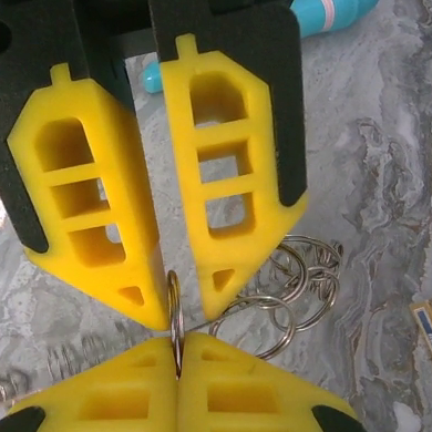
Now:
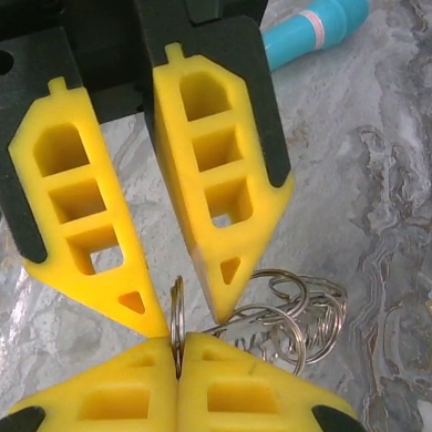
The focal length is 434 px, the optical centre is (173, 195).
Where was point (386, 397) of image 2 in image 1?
[364, 397]
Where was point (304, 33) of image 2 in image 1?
[313, 13]
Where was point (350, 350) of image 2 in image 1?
[333, 348]
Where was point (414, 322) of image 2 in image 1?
[397, 324]
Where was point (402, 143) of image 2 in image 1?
[399, 140]
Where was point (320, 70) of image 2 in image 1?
[324, 54]
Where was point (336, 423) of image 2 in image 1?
on the gripper
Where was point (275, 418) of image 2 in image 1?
on the gripper
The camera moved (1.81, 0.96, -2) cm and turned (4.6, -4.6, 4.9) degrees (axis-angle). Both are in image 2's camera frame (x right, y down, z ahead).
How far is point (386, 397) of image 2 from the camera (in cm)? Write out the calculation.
In image 1: (364, 397)
Lens distortion: small
Without the rotation = (364, 397) rotated by (-4.6, 4.6, -4.9) degrees = (436, 431)
Shift in x = 436 - 386 = 50 px
Pixels from centre = 436 - 173 = 263 px
Depth = (focal length · move right - pixels from centre · move ahead) / shift = (434 · 1.81 - 263 · (-2)) / 50 = (785.54 - (-526)) / 50 = 1311.54 / 50 = 26.2 cm
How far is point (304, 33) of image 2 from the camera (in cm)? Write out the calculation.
In image 1: (313, 13)
Lens distortion: small
Without the rotation = (313, 13) rotated by (-4.6, 4.6, -4.9) degrees = (333, 36)
Shift in x = 333 - 304 = 29 px
Pixels from centre = 333 - 173 = 160 px
Depth = (focal length · move right - pixels from centre · move ahead) / shift = (434 · 1.81 - 160 · (-2)) / 29 = (785.54 - (-320)) / 29 = 1105.54 / 29 = 38.1 cm
